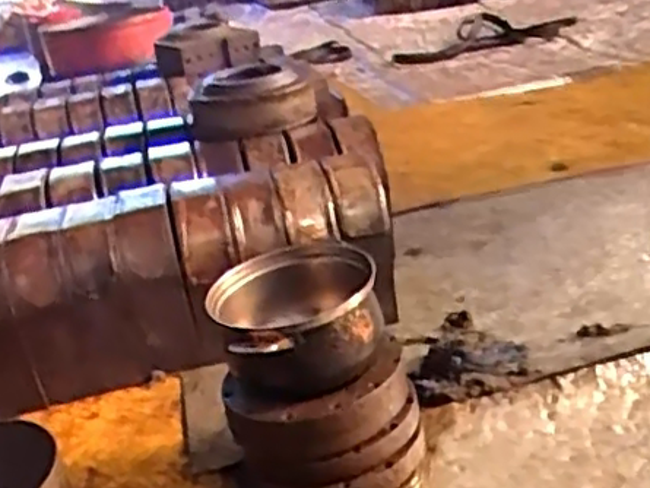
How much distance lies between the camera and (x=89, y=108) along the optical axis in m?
2.624

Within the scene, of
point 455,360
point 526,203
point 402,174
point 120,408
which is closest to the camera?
point 455,360

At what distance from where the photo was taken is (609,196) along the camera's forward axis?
189.0cm

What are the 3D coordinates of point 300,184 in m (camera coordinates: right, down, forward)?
(-0.044, -0.106, 1.515)

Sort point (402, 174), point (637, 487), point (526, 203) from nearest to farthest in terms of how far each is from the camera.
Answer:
point (637, 487) → point (526, 203) → point (402, 174)

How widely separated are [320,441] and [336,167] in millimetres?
659

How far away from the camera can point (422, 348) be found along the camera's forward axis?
1.375 metres

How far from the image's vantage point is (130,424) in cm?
136.4

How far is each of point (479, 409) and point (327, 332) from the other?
0.977 feet

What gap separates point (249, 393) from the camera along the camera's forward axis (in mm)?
1096

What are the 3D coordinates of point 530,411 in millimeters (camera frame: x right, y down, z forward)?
(287, 233, 1162)

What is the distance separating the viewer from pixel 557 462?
1082 millimetres

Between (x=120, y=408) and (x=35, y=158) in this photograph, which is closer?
(x=120, y=408)

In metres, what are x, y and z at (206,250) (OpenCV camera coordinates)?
(-0.200, 0.011, 1.445)

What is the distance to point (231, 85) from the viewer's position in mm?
1898

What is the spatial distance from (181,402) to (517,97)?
185.9cm

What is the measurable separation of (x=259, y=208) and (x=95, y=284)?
0.299 m

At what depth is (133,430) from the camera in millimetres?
1346

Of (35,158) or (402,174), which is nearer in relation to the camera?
(35,158)

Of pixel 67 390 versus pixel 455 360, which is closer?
pixel 455 360

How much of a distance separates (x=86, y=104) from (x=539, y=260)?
159.2 centimetres

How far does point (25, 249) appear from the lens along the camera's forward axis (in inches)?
56.83

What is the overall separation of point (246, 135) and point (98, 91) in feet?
3.332
